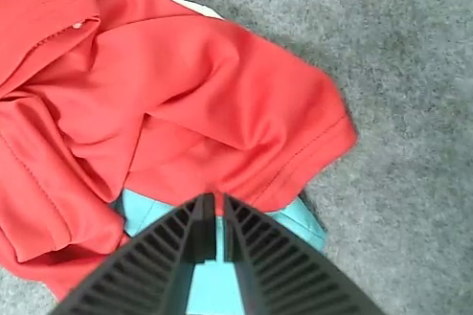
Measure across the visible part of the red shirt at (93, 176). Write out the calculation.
Physical size ≈ 17.1 cm
Edge pixels: (41, 279), (181, 6)
Size in pixels = √((181 − 41)² + (279 − 6)²) = 307 px
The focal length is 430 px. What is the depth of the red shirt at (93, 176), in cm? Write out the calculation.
Depth = focal length × physical size ÷ size in pixels = 430 × 17.1 ÷ 307 = 24.0 cm
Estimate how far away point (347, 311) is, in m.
0.084
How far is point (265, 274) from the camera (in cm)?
9.6
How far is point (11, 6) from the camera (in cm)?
21.0
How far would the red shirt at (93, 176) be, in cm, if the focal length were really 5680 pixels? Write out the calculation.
Depth = focal length × physical size ÷ size in pixels = 5680 × 17.1 ÷ 307 = 316.4 cm
